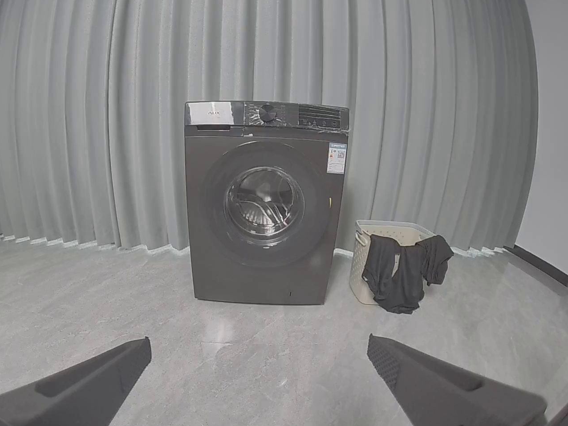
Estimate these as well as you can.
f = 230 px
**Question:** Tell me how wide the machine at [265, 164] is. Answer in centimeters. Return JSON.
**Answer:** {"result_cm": 58.0}

